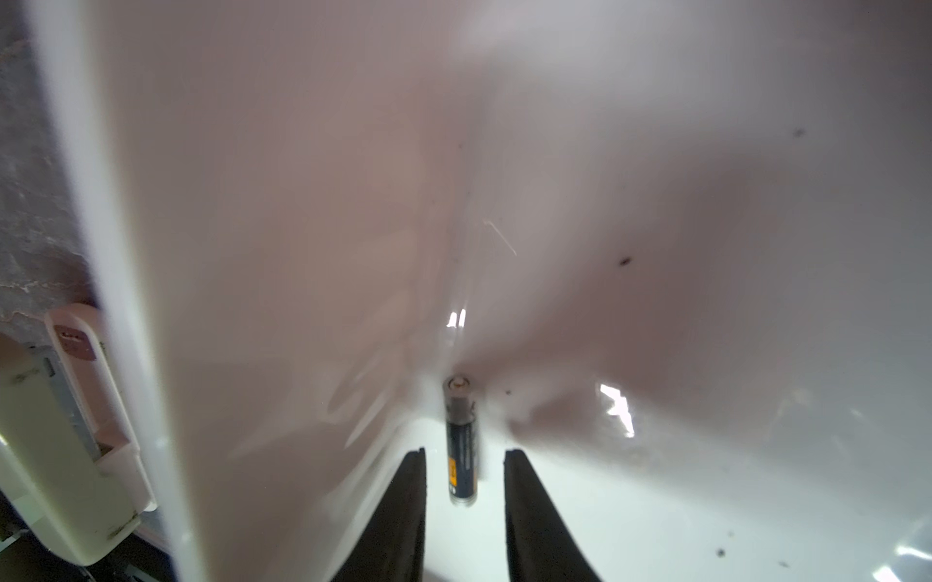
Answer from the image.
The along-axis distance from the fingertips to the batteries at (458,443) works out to 9 mm.
